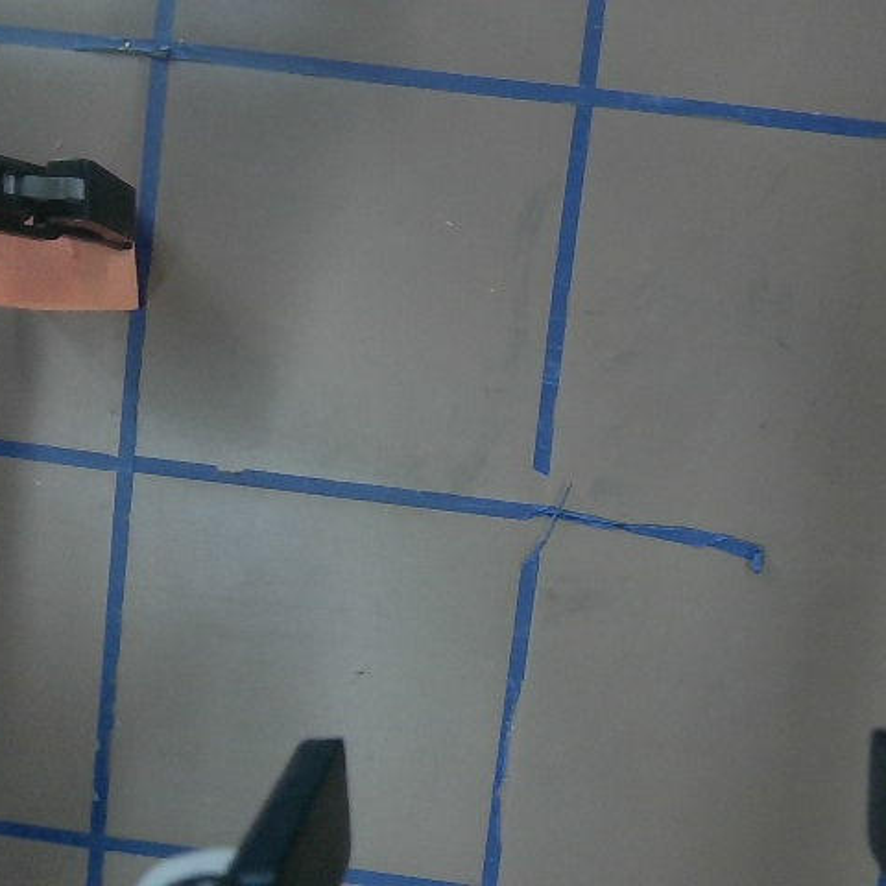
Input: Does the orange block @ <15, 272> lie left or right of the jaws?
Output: left
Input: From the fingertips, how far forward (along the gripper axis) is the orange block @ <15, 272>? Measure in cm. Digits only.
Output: 30.8
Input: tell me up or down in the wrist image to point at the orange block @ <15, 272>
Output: up
